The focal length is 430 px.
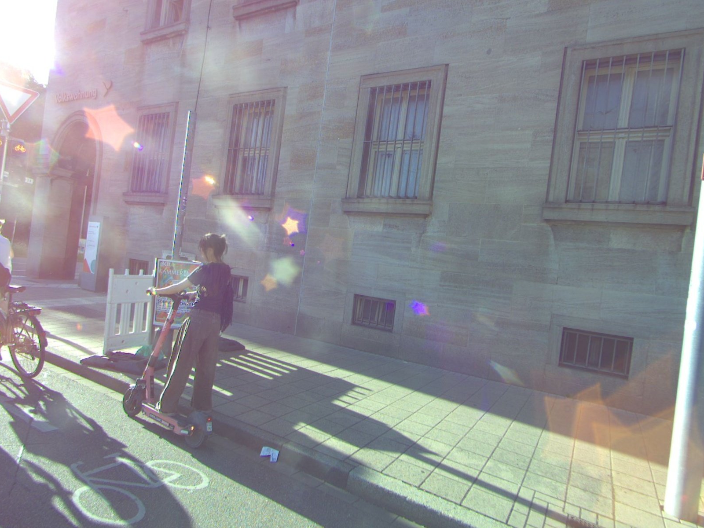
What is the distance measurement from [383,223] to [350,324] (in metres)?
1.81

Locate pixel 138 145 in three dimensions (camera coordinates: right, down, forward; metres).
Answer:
(-5.57, -2.96, 11.18)

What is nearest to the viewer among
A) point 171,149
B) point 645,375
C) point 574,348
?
point 645,375

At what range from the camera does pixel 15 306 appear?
4.43 meters

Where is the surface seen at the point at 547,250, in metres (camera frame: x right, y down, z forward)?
(2.79, -0.19, 6.33)

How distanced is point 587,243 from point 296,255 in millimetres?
4914

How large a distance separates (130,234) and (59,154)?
4953 millimetres

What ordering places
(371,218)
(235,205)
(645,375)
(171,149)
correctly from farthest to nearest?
(171,149) → (235,205) → (371,218) → (645,375)

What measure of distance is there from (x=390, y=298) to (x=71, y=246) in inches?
478

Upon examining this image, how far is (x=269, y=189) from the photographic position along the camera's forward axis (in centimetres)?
886

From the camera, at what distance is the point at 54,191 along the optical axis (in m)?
13.4

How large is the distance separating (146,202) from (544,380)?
954 cm

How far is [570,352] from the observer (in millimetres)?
6239

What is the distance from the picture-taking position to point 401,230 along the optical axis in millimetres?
7422

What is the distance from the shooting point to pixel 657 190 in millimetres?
6044

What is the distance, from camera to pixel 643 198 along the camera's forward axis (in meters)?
6.08

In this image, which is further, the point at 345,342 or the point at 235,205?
the point at 235,205

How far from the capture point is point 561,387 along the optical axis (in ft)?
19.9

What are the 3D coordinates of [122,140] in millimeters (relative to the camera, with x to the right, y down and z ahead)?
(-6186, -3216, 11565)

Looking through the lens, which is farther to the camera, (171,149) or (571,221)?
(171,149)

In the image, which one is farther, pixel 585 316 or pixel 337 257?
pixel 337 257

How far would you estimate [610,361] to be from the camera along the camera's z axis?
19.6 ft

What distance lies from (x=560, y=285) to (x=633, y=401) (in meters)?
1.65
